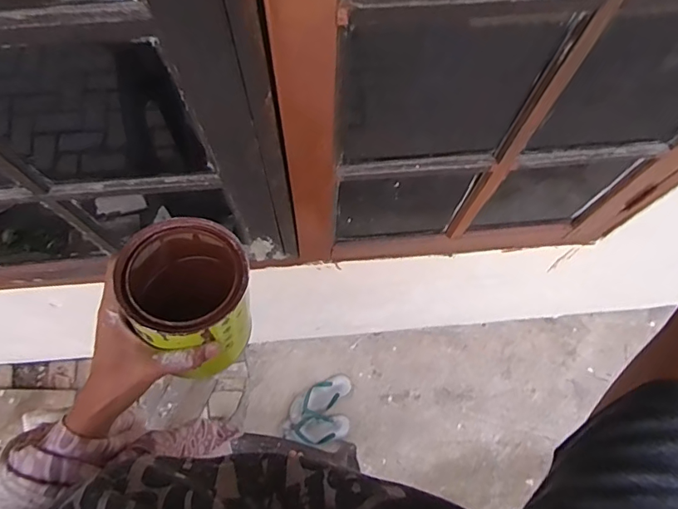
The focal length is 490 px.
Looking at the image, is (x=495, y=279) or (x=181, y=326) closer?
(x=181, y=326)

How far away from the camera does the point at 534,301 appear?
1696mm

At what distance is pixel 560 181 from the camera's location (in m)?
2.13

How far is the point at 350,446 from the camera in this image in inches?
69.79

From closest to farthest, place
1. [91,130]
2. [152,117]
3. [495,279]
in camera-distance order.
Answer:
[495,279] < [152,117] < [91,130]

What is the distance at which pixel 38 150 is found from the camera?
2328 mm

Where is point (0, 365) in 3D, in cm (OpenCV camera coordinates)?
(-120.9, 39.6, 174.7)

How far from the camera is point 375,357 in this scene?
1883mm

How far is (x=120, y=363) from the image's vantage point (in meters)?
0.40

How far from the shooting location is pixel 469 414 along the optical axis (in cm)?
182.5

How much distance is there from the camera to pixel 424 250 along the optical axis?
1.02m

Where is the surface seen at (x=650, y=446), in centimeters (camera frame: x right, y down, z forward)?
(14.4, 8.8, 22.5)

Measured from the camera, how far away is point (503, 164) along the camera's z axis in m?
0.70

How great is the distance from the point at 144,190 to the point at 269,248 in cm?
31.9

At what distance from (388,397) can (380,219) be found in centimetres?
113.4

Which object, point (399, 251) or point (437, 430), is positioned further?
point (437, 430)

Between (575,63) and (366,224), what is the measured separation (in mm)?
461

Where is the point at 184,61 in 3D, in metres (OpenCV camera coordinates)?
(-0.146, -0.183, 0.463)

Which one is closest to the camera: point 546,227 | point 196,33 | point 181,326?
point 181,326

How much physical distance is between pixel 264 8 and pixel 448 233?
2.065 feet

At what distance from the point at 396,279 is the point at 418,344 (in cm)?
63.9

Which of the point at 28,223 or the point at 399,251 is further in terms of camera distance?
the point at 28,223

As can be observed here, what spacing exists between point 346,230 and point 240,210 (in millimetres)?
218
